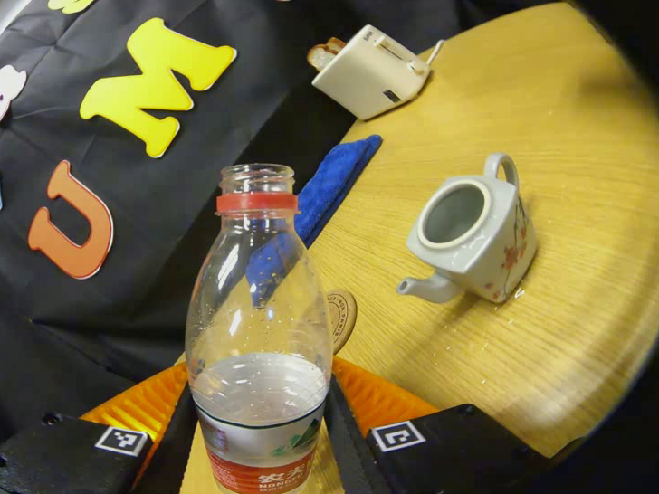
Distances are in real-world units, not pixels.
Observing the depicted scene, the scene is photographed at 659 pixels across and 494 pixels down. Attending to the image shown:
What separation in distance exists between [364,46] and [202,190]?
44.8 cm

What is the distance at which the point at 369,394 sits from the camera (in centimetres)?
10.1

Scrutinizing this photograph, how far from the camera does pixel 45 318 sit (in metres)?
0.500

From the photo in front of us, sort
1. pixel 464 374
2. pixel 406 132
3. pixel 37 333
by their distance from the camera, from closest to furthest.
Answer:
pixel 464 374 < pixel 406 132 < pixel 37 333

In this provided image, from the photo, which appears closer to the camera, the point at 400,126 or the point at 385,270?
the point at 385,270

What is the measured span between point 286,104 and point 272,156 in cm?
13.6

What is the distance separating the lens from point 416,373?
160mm

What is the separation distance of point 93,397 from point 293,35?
1193 mm

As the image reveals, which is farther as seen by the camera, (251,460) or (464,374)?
(464,374)

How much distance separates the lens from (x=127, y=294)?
1.869 ft

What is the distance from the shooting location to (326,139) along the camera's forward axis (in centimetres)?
61.0

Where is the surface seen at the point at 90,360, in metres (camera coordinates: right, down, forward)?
(-0.666, 0.396, 0.567)

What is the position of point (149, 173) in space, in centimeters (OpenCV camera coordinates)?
(-37.6, -18.3, 51.1)

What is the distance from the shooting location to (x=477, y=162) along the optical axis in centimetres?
24.0

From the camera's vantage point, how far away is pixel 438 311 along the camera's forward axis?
184 mm

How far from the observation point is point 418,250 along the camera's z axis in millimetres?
146

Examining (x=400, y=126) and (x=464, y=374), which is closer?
(x=464, y=374)

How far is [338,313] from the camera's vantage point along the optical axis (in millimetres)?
265

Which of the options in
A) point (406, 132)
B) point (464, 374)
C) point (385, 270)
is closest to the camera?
point (464, 374)

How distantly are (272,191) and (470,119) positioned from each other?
0.306 metres

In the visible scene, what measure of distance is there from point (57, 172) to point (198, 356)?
2.482 ft

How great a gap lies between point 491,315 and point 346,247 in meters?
0.221

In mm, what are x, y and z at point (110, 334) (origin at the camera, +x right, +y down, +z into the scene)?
(-590, 290, 601)
